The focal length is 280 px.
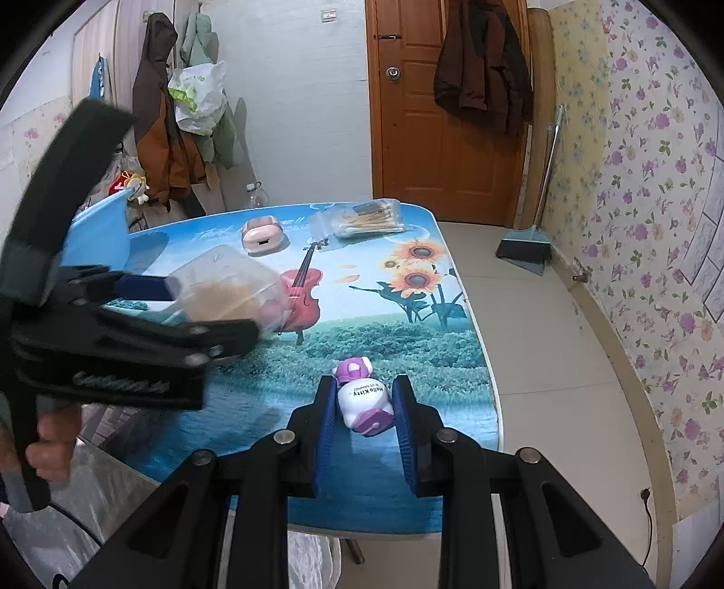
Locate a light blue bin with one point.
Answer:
(97,233)

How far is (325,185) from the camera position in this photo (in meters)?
1.53

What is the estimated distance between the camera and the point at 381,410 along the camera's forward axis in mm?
109

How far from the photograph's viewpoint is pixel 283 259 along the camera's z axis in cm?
24.0

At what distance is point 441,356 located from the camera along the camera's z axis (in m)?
0.15

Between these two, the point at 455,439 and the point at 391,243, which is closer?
the point at 455,439

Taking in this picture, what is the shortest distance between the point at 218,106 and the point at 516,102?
141.8 centimetres

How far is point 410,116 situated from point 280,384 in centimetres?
154.4

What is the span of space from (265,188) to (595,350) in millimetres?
1935

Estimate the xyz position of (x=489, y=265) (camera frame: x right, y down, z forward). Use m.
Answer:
(0.618, -0.221, 1.236)

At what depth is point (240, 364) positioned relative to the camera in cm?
14.8

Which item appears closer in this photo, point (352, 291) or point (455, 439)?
point (455, 439)

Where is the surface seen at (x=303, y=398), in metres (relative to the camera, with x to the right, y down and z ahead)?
(-0.030, 0.044, 0.131)

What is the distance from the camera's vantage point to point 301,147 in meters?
1.37

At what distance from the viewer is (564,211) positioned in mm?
1060

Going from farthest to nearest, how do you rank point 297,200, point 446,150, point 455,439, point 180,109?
point 297,200, point 446,150, point 180,109, point 455,439

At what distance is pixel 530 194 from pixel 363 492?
5.567ft

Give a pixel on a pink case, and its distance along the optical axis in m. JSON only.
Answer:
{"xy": [262, 233], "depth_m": 0.236}

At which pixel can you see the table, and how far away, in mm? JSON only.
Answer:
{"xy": [407, 344], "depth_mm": 157}

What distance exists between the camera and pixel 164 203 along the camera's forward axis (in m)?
0.97
